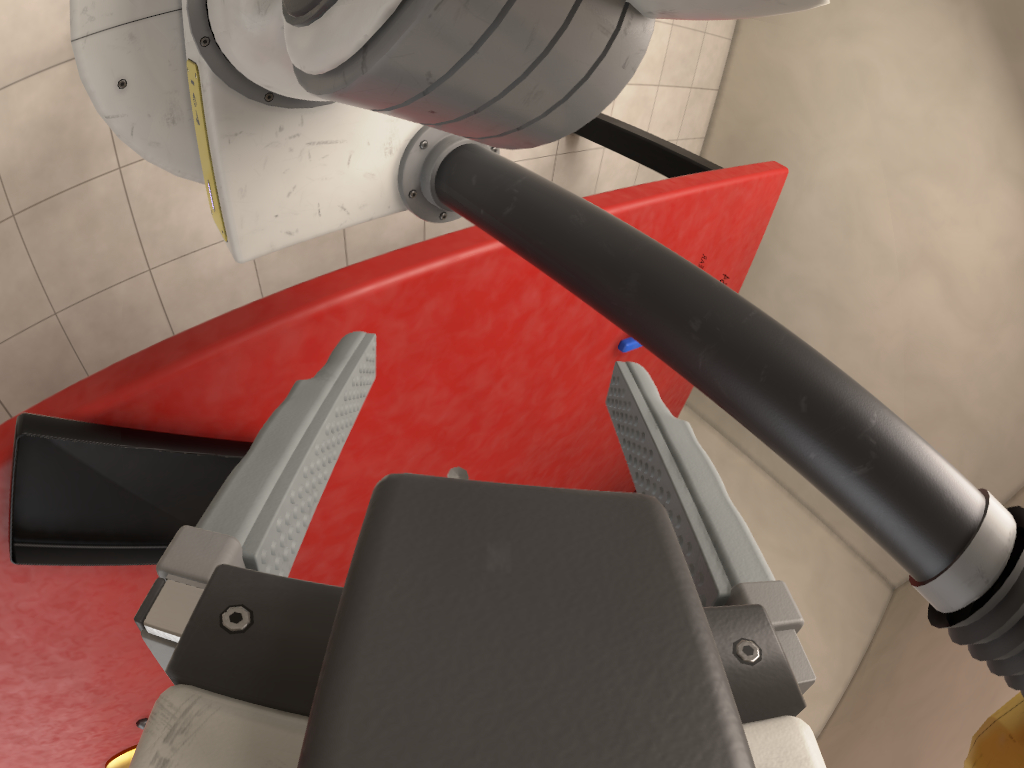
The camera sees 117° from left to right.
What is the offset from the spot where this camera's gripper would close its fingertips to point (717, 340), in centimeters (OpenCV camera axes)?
(10.0, -1.5, 4.6)

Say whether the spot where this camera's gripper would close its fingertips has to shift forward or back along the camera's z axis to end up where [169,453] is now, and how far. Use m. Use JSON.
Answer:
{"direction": "forward", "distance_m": 0.339}

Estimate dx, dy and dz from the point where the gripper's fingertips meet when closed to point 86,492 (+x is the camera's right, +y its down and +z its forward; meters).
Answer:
(-0.507, 0.136, 0.270)

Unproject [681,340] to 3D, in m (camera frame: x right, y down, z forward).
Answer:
(0.080, -0.021, 0.226)

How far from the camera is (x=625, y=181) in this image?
7.333 feet

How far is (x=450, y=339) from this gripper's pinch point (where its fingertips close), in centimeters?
59.5

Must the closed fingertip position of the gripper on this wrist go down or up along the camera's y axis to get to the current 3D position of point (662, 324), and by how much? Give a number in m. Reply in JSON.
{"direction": "up", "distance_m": 0.023}

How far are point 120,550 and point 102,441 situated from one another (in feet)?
0.750

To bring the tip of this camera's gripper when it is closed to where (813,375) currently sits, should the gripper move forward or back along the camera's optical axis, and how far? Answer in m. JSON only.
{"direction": "forward", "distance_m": 0.023}

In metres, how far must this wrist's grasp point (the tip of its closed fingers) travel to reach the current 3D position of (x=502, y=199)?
0.162

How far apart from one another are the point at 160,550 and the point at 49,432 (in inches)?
11.53

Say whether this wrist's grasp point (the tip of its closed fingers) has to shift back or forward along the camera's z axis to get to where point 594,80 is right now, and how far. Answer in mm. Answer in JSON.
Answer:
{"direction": "back", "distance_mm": 34}

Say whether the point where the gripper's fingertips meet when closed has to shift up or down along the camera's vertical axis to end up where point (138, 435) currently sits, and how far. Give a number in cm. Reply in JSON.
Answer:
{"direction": "down", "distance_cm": 6.3}

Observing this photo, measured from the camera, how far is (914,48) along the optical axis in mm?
1333

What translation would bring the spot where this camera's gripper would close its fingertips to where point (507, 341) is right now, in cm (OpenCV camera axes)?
(-0.2, -6.8, 69.2)

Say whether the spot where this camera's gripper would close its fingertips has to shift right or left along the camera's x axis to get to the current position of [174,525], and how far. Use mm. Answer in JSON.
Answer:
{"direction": "left", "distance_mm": 469}

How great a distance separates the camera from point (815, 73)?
1778mm

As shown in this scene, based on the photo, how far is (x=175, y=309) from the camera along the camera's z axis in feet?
3.903

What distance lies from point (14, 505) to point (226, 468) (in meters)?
0.302

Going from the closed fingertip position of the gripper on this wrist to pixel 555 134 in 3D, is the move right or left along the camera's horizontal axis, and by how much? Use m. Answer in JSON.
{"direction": "right", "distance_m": 0.021}
